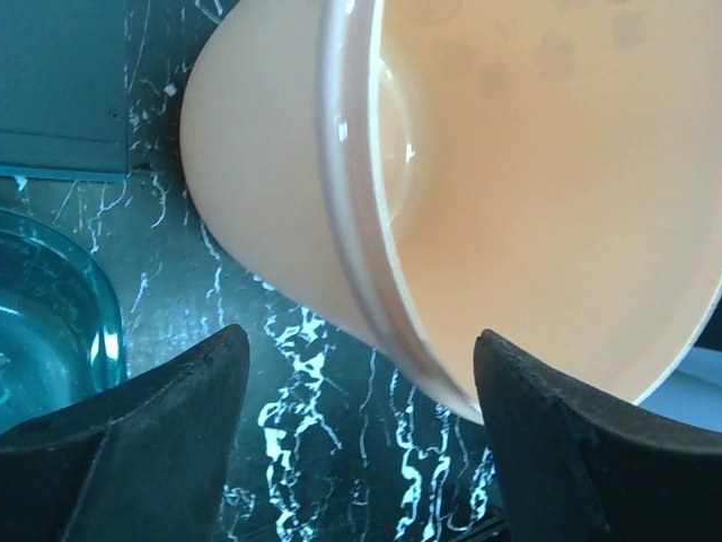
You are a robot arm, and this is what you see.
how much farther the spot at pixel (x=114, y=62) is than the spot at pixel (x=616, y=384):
3.9 cm
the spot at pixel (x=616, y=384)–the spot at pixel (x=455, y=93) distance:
24.2 cm
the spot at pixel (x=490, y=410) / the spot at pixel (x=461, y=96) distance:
29.4 cm
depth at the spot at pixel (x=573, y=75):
29.4 cm
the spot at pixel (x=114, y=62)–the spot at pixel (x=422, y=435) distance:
40.9 cm
